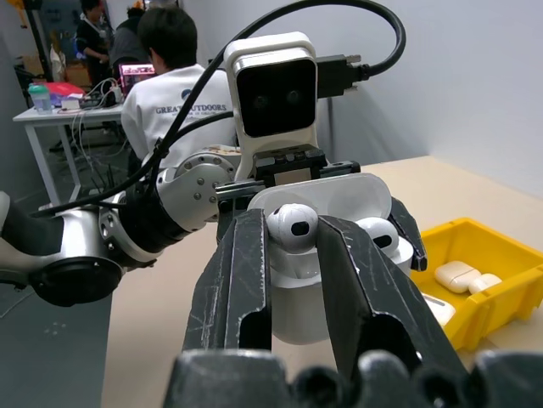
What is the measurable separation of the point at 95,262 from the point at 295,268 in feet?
0.773

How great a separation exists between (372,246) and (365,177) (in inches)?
2.37

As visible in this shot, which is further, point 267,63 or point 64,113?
point 64,113

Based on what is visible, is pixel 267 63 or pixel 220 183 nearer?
pixel 267 63

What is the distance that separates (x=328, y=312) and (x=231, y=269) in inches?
1.15

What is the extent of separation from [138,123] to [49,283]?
3.584 ft

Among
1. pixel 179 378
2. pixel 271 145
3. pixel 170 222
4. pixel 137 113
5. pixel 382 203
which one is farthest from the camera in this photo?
pixel 137 113

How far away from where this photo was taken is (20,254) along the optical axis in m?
0.261

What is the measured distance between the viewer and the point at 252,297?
6.1 cm

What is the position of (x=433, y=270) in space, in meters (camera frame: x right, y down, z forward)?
(0.221, 0.088, 0.446)

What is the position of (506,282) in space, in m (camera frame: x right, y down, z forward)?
(0.251, 0.082, 0.351)

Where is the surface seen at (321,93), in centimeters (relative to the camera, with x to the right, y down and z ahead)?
(3.0, -6.2, 18.7)

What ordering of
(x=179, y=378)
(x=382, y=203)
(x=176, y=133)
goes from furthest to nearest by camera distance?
(x=176, y=133)
(x=382, y=203)
(x=179, y=378)

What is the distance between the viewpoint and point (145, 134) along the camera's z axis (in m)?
1.261

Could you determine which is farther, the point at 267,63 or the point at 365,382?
the point at 267,63

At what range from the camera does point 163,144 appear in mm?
232

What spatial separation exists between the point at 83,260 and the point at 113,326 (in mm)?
154

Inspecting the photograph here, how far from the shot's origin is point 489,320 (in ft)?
1.167

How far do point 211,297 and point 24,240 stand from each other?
0.883 ft

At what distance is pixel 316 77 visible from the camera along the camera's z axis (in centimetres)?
17.0

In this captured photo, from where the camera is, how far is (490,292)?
1.091ft

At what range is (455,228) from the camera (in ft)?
1.490

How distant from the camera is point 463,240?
0.467m
